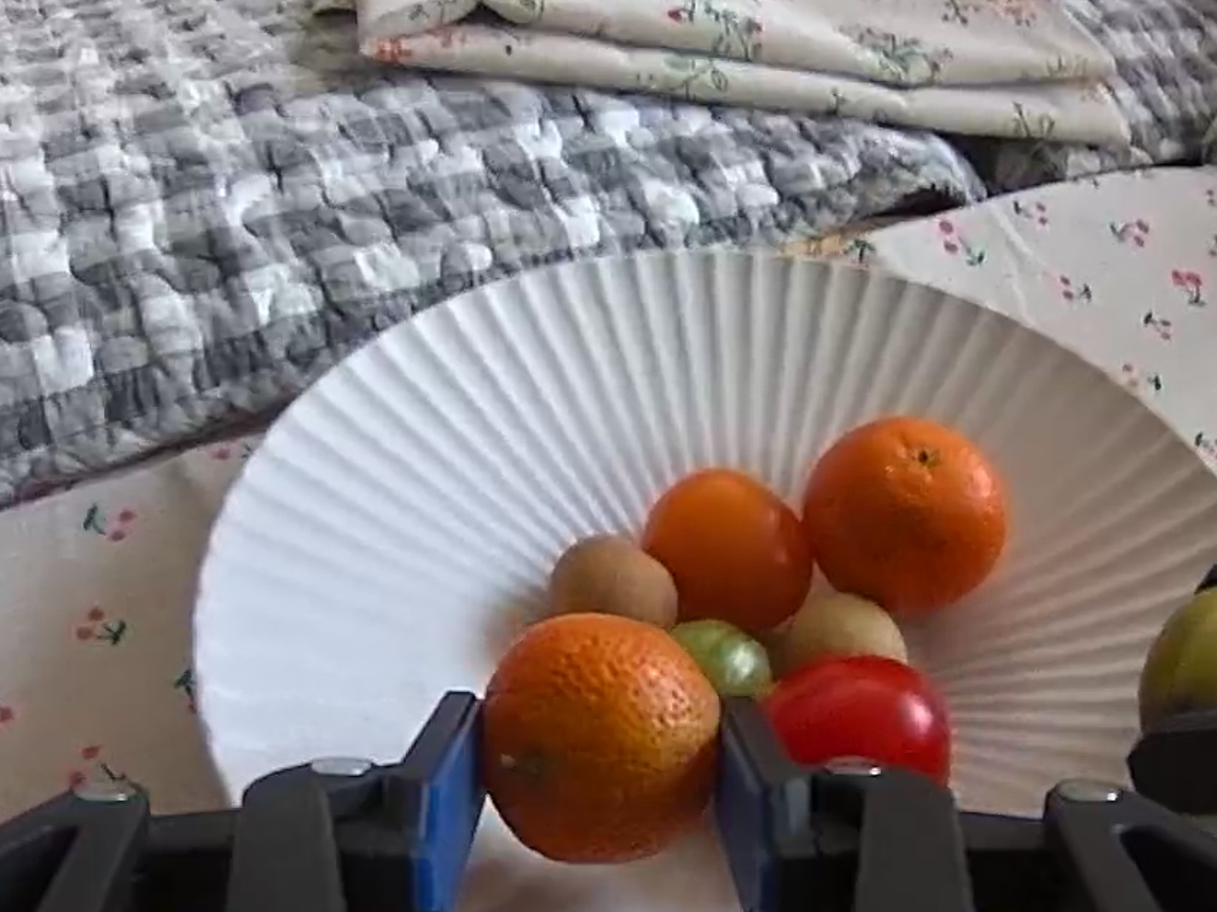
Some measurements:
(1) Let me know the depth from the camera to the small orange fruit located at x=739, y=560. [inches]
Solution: 8.4 in.
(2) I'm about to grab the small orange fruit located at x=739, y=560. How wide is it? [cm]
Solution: 2.8 cm.
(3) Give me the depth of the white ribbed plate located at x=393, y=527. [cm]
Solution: 21.9 cm.
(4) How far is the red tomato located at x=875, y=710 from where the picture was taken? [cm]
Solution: 16.9 cm.
